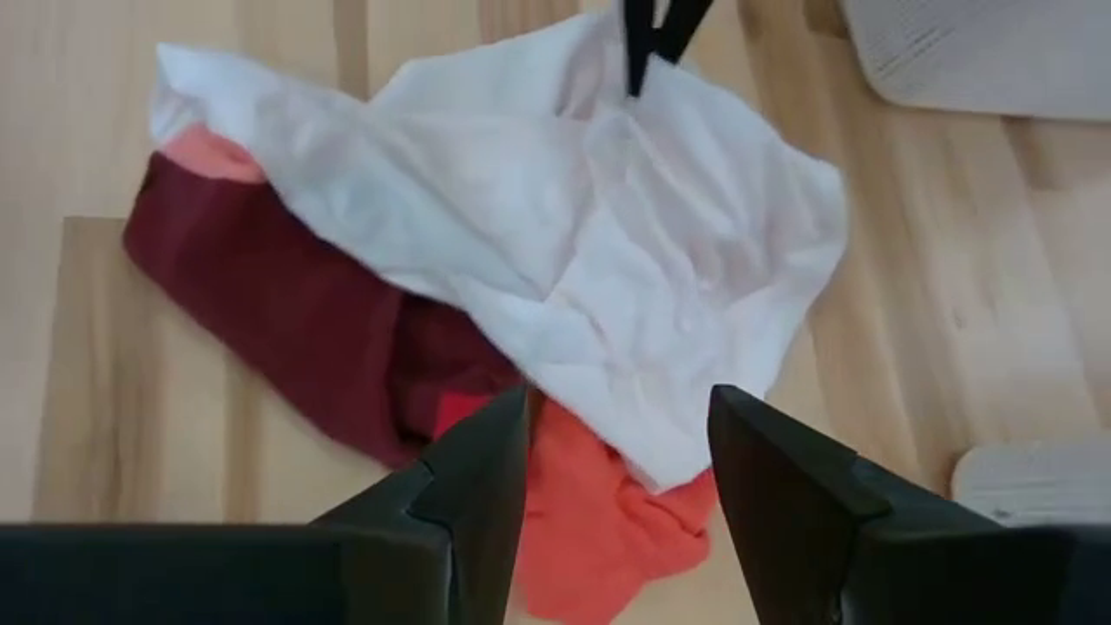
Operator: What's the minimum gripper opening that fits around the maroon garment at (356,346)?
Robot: Approx. 4.2 centimetres
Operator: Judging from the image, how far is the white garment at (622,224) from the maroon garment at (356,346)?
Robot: Approx. 9.8 centimetres
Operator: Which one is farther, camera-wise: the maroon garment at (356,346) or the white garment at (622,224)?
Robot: The white garment
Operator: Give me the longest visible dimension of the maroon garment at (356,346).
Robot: Approx. 10.8 centimetres
